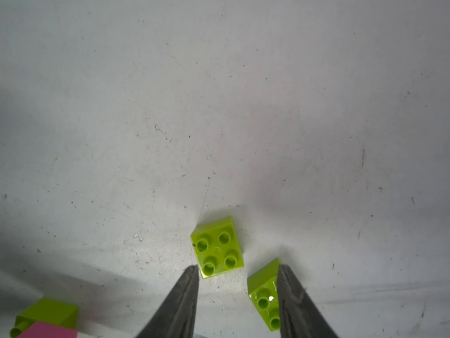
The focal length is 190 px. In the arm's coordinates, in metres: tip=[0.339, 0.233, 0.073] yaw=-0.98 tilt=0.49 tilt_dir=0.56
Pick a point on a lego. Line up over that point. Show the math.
Lego: pixel (215, 243)
Going straight down, the gripper lands at: (239, 246)
Offset right in the image ≈ -0.017 m
Offset up in the image ≈ 0.002 m
Image right, in the arm's axes = (cos(yaw), sin(yaw)) = (cos(-0.98), sin(-0.98)) = (0.557, -0.830)
Image up, in the arm's axes = (-sin(yaw), cos(yaw)) = (0.830, 0.557)
Move = offset right × image right + offset up × image up = -0.017 × (0.557, -0.830) + 0.002 × (0.830, 0.557) = (-0.008, 0.015) m
Goal = tip + move = (0.339, 0.233) + (-0.008, 0.015) = (0.331, 0.248) m
Distance to move = √((-0.008)² + 0.015²) = 0.017 m
Lined up to begin with (within 0.02 m)? 0.017 < 0.02, so yes
